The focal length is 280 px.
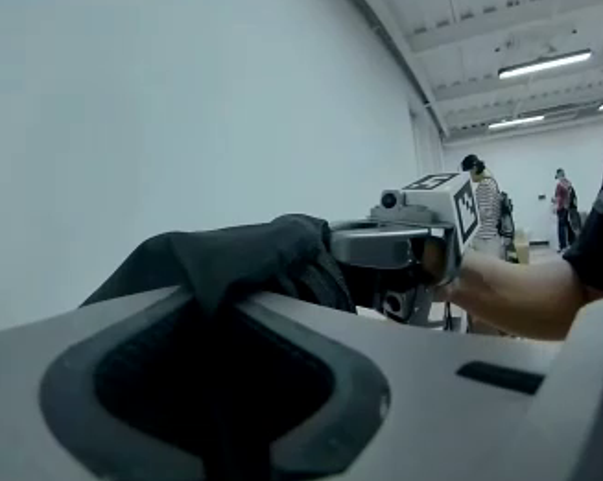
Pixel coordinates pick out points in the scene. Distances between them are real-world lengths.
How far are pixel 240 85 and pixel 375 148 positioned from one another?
1181mm

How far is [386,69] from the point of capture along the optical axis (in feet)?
6.894

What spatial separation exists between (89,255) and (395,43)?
8.881ft

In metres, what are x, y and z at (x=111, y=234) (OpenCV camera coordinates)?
(-0.323, 0.008, 0.417)

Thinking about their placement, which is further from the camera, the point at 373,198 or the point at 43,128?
the point at 373,198

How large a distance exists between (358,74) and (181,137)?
1394 millimetres

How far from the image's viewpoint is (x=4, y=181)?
0.817 ft

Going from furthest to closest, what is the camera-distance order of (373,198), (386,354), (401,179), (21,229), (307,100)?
(401,179) > (373,198) > (307,100) > (21,229) > (386,354)

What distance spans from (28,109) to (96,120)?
0.123 m

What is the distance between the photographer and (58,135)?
307 mm

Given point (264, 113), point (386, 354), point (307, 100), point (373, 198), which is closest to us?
point (386, 354)

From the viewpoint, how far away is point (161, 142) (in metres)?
0.487

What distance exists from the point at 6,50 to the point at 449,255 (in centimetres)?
65.9

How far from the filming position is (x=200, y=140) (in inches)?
22.68

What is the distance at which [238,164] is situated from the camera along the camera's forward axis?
27.41 inches

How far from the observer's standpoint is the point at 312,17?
1.069m

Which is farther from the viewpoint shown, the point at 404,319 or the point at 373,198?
the point at 373,198

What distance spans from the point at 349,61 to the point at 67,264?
1.634 meters

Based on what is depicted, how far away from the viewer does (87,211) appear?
0.373 m

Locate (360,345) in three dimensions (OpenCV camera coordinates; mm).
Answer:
(17, 30, 84)

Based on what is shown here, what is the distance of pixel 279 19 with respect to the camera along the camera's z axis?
0.847 metres

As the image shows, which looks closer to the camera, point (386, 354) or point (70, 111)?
point (386, 354)

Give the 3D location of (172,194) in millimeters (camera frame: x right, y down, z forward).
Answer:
(-259, -86, 523)
